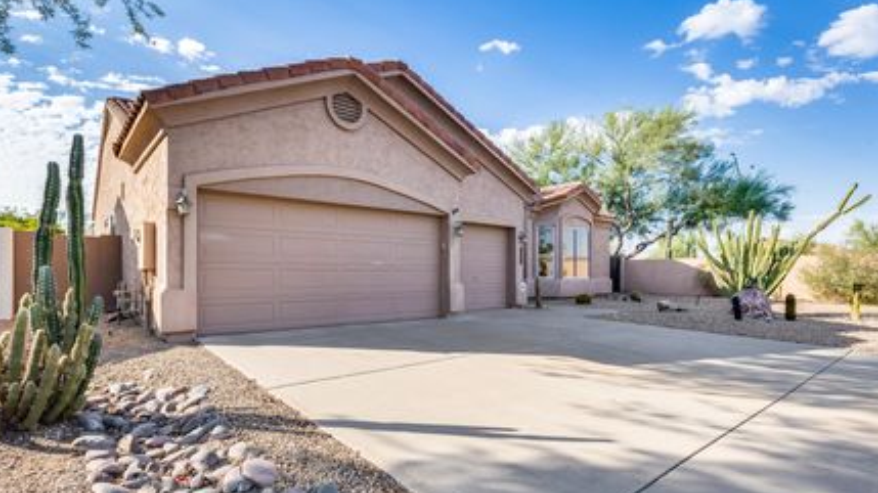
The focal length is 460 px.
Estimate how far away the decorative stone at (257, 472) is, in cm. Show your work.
Endpoints: (241, 472), (278, 472)
Physical span ≈ 23.1 cm
Span in pixels = 278 - 241 = 37 px
Distance from the camera = focal length × physical span / span in pixels = 460 × 23.1 / 37 = 287.2 cm
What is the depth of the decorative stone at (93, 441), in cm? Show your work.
Endpoints: (72, 442), (116, 441)
Physical span ≈ 32.1 cm
Span in pixels = √((116 - 72)² + (442 - 441)²) = 44 px
Distance from the camera = focal length × physical span / span in pixels = 460 × 32.1 / 44 = 335.6 cm
